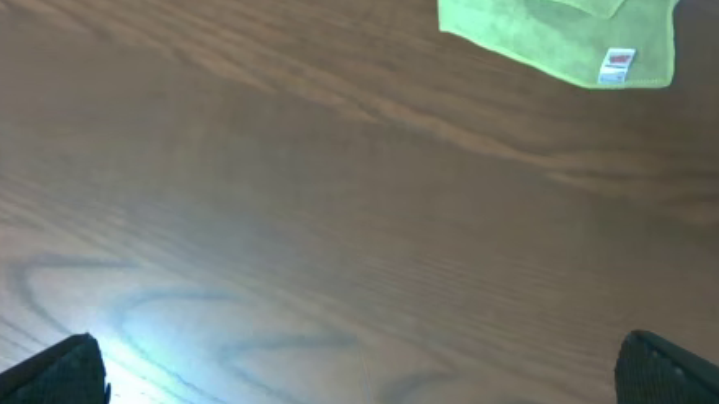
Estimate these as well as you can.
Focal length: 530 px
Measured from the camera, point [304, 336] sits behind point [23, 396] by 36 centimetres.
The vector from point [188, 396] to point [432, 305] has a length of 21 centimetres.
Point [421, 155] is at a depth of 46 centimetres.
